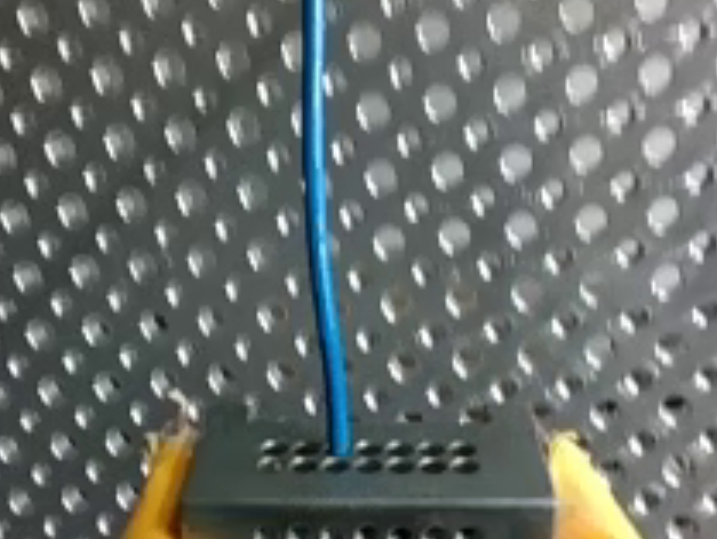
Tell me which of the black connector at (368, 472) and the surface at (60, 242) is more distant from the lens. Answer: surface at (60, 242)
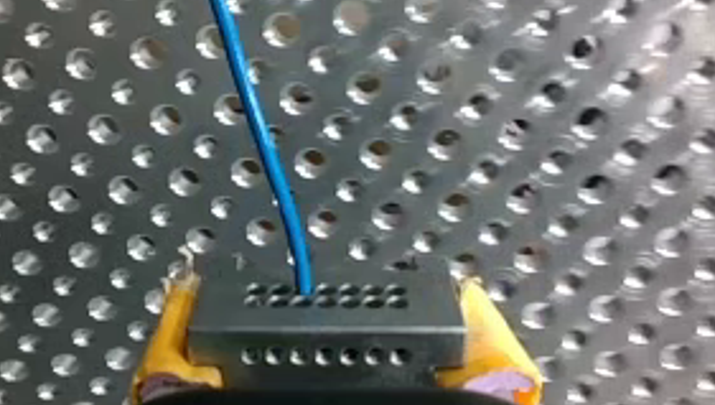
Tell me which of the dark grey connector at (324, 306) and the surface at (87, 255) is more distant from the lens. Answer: surface at (87, 255)
